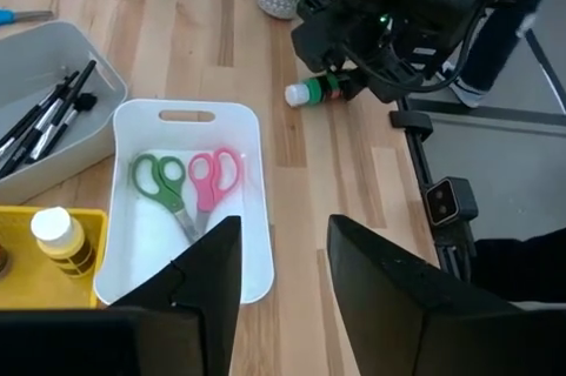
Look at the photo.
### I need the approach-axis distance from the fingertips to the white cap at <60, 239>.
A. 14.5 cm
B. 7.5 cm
A

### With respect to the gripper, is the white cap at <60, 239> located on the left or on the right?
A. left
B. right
A

